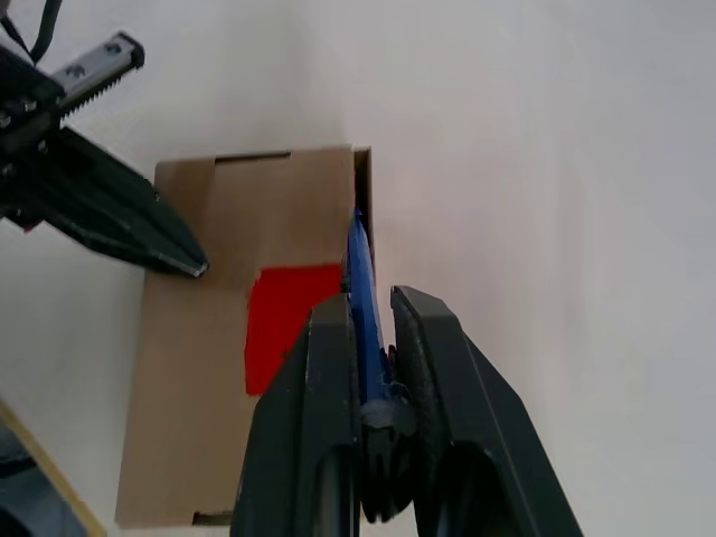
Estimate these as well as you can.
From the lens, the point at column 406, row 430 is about 6.4 cm away.
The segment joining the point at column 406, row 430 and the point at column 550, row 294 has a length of 18.8 cm.
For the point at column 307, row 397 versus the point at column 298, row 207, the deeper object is the point at column 298, row 207.
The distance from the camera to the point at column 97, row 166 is 16.0 cm.
